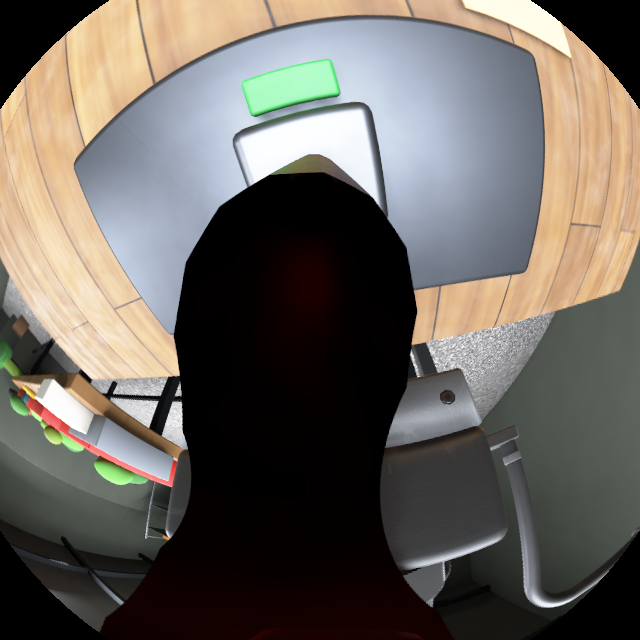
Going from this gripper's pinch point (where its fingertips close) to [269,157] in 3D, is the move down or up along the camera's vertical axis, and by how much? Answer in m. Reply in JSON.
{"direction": "up", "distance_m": 0.064}

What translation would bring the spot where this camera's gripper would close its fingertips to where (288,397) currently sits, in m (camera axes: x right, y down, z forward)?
(-0.006, 0.009, -0.108)

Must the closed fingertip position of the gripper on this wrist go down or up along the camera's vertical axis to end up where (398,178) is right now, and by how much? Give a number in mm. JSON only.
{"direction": "up", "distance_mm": 72}

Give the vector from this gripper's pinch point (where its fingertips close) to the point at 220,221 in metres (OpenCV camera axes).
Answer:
(-0.013, -0.009, -0.111)

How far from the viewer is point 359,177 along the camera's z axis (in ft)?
0.268

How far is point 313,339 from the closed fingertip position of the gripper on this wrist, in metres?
0.102

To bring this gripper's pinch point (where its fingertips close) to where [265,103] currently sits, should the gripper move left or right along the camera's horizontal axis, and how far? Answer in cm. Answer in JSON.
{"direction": "left", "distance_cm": 2.6}

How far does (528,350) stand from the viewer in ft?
5.146

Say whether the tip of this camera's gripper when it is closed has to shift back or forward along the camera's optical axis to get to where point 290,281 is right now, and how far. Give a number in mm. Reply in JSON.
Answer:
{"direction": "back", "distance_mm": 93}

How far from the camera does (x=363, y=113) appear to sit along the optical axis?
2.47 inches

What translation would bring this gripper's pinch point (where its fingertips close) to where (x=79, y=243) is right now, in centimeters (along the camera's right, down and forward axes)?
(-26.2, -8.2, 0.9)

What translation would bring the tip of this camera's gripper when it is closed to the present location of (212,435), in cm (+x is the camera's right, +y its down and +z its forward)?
(-1.2, 1.1, -11.5)

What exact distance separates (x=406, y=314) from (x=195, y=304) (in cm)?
2.0

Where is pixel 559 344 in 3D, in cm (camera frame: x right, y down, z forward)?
(205.8, 21.1, 120.6)

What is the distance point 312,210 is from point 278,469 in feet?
0.249

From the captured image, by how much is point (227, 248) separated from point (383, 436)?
0.090ft

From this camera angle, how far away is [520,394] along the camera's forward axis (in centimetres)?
180.8

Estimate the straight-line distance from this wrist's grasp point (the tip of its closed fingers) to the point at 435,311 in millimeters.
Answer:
140

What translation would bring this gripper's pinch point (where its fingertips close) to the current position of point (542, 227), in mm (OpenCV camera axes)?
(216, -90, 7)

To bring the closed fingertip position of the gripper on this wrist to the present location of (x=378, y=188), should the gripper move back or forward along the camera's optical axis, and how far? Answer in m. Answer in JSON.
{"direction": "back", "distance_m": 0.046}
